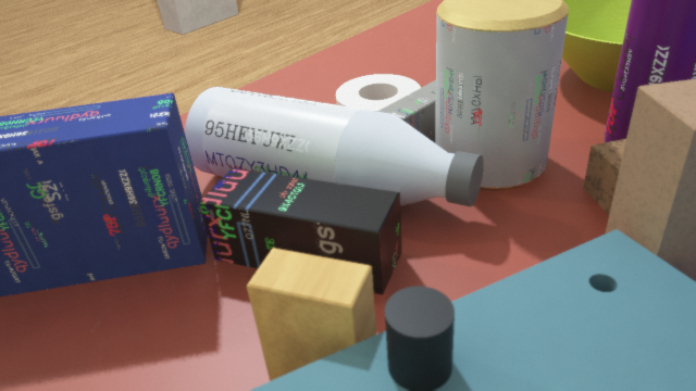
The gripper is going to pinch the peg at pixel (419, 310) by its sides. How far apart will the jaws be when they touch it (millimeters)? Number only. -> 24
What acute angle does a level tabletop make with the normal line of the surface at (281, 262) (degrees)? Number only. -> 90
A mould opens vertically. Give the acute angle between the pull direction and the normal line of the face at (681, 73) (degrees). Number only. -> 90
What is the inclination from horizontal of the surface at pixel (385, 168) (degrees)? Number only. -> 65
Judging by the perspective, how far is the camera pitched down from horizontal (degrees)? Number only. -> 35
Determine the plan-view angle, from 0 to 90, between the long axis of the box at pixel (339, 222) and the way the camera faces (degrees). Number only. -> 66
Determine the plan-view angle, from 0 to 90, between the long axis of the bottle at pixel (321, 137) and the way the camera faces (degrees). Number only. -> 60
